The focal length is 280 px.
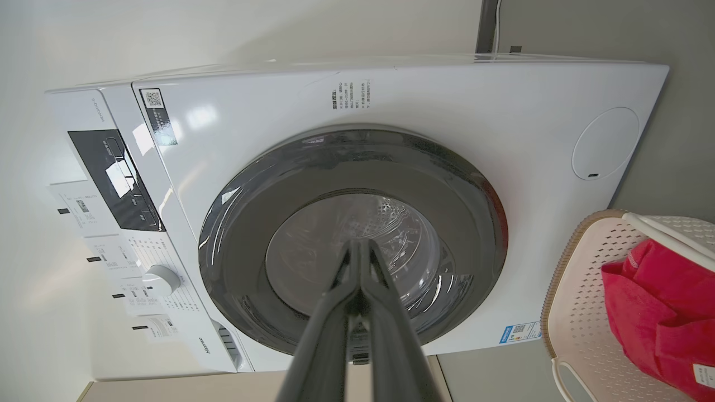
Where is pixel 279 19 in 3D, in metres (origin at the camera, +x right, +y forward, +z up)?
(-0.172, 0.592, 0.400)

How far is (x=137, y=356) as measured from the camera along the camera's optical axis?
0.998 metres

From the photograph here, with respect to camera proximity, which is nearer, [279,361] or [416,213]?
[416,213]

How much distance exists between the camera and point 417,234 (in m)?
0.456

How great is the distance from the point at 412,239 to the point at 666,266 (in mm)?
323

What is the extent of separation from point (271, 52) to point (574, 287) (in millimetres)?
744

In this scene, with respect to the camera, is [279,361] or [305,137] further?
[279,361]

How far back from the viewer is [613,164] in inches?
15.12

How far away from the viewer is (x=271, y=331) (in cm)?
48.5

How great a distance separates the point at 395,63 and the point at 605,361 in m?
0.546

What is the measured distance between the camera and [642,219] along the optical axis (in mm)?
299

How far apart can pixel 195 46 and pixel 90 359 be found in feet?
4.082

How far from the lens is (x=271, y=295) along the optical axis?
0.463m

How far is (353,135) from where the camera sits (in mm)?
315

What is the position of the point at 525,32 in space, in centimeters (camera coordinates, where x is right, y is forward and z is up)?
(34.7, 55.6, 35.1)

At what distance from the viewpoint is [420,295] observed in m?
0.506

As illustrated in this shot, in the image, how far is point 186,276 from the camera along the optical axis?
1.449ft

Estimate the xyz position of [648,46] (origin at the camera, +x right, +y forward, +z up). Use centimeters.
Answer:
(39.6, 35.2, 21.3)

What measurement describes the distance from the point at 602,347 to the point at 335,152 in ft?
1.693

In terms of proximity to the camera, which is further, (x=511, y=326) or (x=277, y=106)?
(x=511, y=326)

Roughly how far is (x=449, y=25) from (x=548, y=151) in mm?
412
